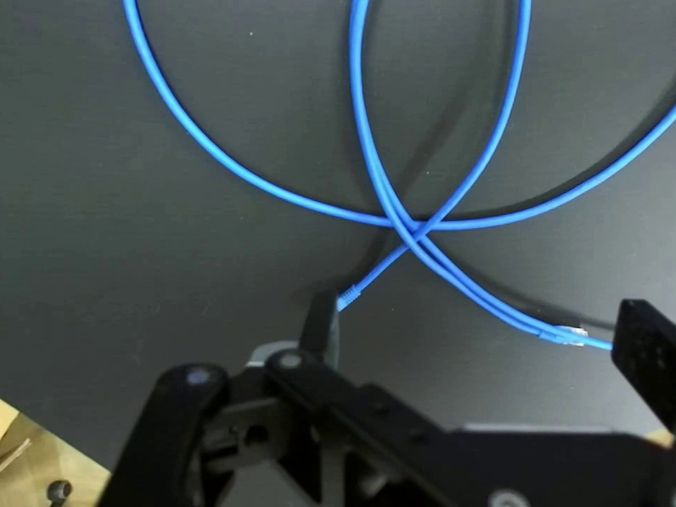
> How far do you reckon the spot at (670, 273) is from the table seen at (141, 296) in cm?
38.8
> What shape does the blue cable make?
It forms wide, curving loops that cross over each other.
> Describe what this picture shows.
A black gripper is held over a dark flat surface where a blue cable lies in overlapping curves, with a bit of light wood-coloured surface visible at the lower left.
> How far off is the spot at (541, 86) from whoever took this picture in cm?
29.9
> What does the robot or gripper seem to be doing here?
It seems to be handling a blue cable on a dark surface.
